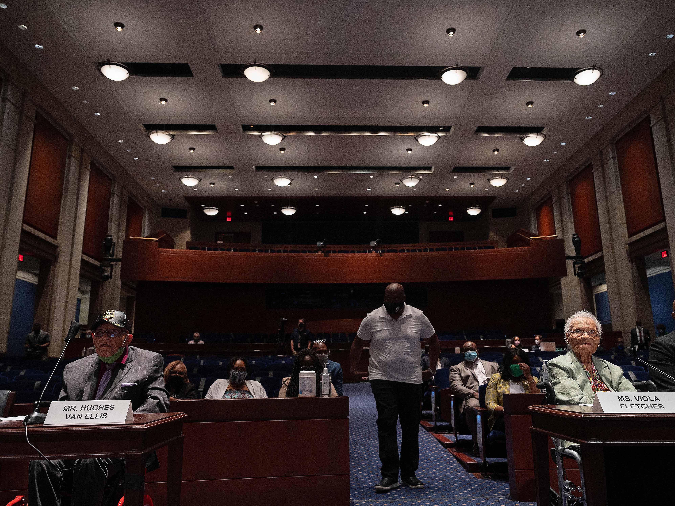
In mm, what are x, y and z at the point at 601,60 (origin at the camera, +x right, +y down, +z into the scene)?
(5605, -4098, 10165)

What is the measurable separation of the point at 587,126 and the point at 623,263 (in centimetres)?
380

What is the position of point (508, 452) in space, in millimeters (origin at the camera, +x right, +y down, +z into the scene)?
(1230, 1434, 3451)

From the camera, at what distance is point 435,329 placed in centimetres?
1849

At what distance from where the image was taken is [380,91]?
11.2 meters

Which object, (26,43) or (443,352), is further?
(443,352)

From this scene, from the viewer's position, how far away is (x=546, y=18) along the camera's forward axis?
8.88 metres

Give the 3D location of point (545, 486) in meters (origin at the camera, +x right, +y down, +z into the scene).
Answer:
(0.91, 1.03, 2.11)

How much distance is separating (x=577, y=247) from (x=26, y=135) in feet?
45.6

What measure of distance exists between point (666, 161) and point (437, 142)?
5.58 metres

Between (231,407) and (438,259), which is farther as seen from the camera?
(438,259)

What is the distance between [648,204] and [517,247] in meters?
5.16

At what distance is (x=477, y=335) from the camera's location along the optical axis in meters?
15.6

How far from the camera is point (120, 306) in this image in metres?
19.0

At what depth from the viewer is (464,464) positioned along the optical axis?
4.31 metres

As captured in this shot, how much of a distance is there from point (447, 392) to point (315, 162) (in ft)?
35.1

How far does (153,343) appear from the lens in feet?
40.4

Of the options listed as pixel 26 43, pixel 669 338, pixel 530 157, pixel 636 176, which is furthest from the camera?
pixel 530 157

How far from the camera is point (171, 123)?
12.8 m

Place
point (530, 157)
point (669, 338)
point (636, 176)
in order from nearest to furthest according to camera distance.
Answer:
point (669, 338)
point (636, 176)
point (530, 157)

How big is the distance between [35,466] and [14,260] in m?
9.64

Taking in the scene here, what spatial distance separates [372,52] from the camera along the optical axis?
32.6ft

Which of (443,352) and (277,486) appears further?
(443,352)
